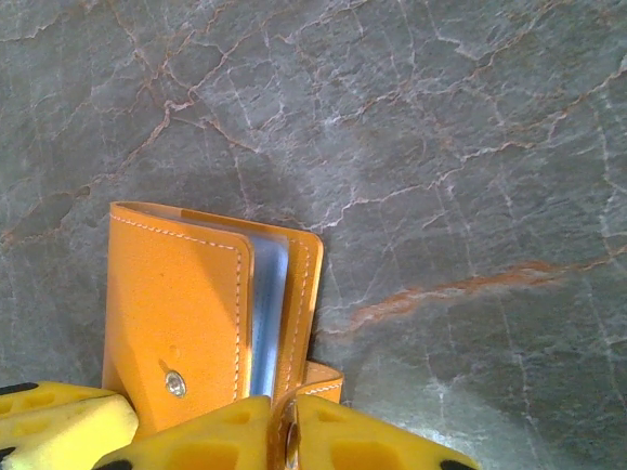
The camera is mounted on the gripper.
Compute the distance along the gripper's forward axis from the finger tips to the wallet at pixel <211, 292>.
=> Looks like 33 millimeters.
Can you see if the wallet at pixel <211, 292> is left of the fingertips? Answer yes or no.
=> Yes.
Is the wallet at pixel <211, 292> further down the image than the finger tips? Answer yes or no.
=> No.
